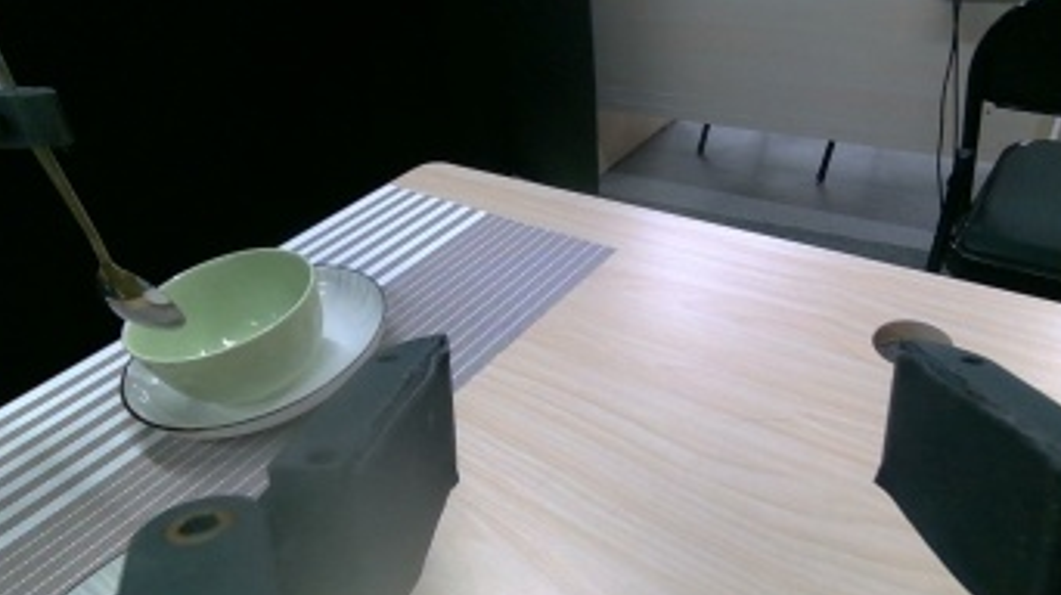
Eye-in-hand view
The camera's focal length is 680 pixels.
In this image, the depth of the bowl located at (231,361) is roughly 40.2 centimeters.
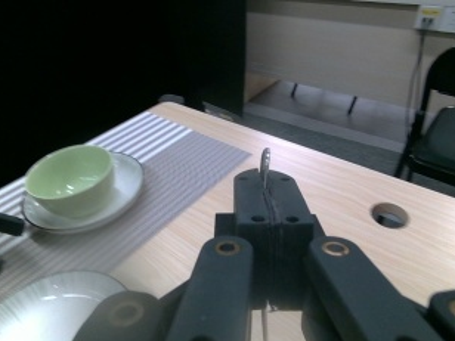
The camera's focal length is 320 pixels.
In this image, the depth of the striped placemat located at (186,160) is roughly 57.6 centimeters.
